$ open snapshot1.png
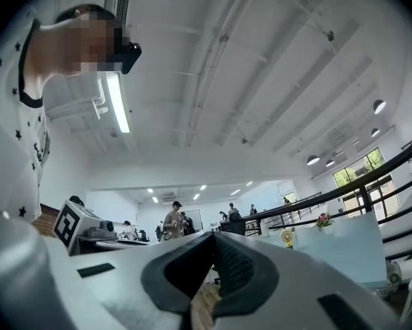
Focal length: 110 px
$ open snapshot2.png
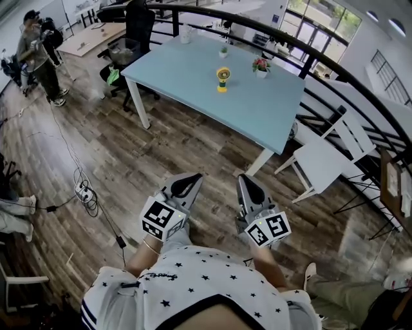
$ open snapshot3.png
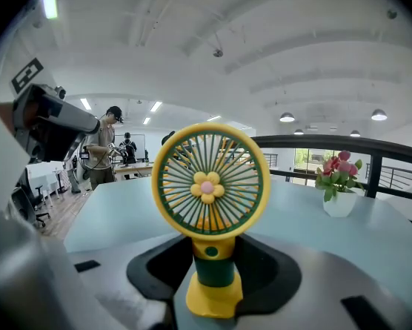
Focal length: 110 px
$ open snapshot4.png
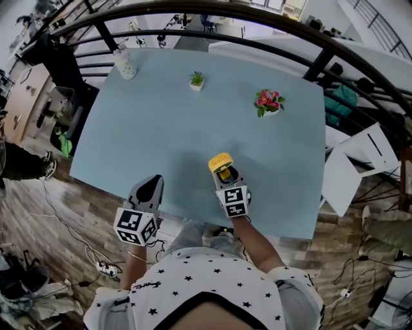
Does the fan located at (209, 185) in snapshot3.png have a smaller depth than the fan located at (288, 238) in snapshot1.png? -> yes
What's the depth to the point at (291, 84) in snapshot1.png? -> 2.20 m
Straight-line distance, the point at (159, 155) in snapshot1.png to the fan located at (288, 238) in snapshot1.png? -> 3.30 m
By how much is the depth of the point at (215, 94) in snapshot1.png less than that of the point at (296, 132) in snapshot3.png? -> 2.22 m
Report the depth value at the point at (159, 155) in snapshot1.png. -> 3.12 m
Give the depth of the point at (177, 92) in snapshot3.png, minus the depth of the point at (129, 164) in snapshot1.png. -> -0.40 m
